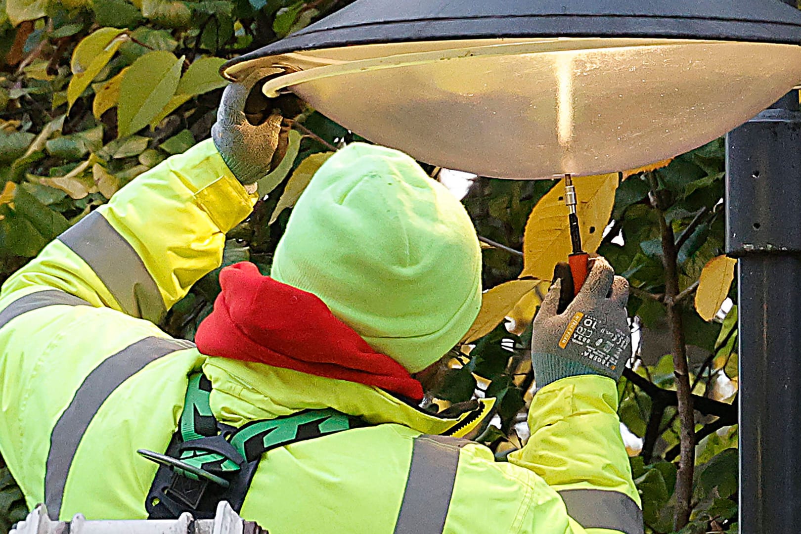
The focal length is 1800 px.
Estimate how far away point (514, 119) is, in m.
1.77
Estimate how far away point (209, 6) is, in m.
2.80
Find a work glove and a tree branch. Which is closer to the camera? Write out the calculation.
Work glove: at (583, 328), depth: about 195.8 cm
Tree branch: at (678, 366), depth: about 270.2 cm
Compare the depths: 195.8 < 270.2
Closer to the camera: work glove
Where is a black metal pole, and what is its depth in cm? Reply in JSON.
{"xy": [775, 308], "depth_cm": 199.2}
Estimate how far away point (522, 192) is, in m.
2.89
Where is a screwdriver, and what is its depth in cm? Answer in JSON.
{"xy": [575, 243], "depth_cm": 196.9}
